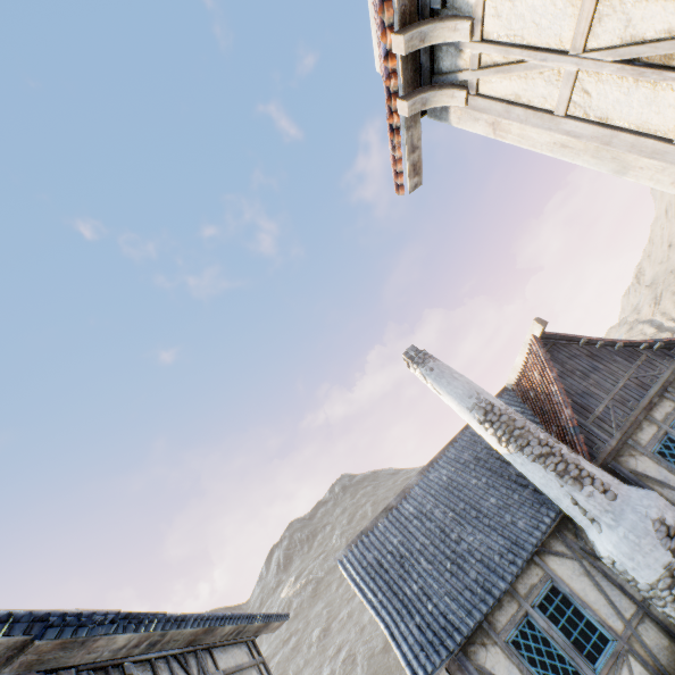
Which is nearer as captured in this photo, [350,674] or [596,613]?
[596,613]

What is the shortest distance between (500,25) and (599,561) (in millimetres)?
9685

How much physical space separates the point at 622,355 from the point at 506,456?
14.2ft

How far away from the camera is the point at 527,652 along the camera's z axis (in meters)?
7.07

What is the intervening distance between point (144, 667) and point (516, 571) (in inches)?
262

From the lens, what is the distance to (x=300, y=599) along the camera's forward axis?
71.0m

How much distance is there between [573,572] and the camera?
7668 mm

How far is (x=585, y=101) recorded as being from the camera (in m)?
2.82

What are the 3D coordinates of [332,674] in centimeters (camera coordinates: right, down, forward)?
(-52, 3766, 4157)

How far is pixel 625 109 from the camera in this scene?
2.66 meters

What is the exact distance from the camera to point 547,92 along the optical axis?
299 cm

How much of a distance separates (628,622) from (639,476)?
109 inches

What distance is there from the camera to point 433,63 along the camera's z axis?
3600mm

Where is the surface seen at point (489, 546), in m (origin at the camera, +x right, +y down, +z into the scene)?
(3.43, 4.69, 8.25)

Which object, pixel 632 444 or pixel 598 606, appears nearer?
pixel 598 606

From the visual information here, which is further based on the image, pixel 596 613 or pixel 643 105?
pixel 596 613

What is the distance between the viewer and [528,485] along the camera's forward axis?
8.90 metres

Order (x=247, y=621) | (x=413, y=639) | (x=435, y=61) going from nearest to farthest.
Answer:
(x=435, y=61), (x=247, y=621), (x=413, y=639)

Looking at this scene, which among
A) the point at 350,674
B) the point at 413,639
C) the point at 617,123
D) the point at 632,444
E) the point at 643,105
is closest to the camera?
the point at 643,105

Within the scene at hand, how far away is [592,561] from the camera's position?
25.2 feet

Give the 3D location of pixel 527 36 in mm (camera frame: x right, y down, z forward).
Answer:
(1526, -2407, 2831)

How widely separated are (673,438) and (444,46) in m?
9.71

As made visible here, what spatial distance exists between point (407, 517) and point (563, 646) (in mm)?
4074
